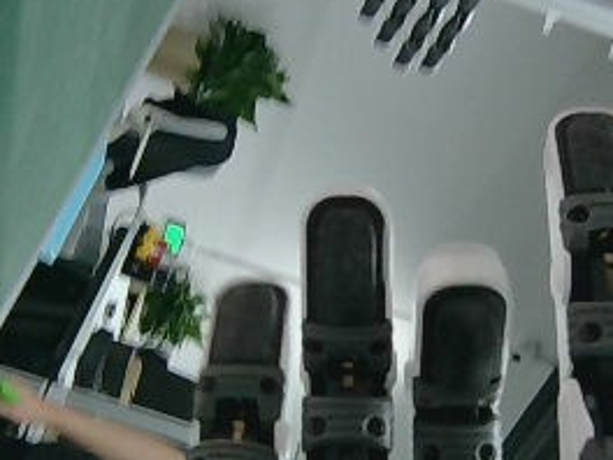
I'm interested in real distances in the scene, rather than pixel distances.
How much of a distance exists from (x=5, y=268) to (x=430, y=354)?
0.42 metres

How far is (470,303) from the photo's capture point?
0.651 feet

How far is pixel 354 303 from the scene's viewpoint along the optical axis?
0.685 feet

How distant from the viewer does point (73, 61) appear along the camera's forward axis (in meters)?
0.58

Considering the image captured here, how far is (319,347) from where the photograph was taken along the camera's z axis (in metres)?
0.21

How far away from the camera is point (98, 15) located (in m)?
0.60

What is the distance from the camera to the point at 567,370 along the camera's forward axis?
0.557ft

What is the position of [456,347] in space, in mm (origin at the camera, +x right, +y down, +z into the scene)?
(28, 22, 199)

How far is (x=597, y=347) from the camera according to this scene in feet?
0.56

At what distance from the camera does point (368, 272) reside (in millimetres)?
210

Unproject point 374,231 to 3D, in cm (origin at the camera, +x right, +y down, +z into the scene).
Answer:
(1.4, 0.0, 21.4)

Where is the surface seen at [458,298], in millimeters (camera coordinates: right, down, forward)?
(28, 13, 199)

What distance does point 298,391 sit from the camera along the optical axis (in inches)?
8.27
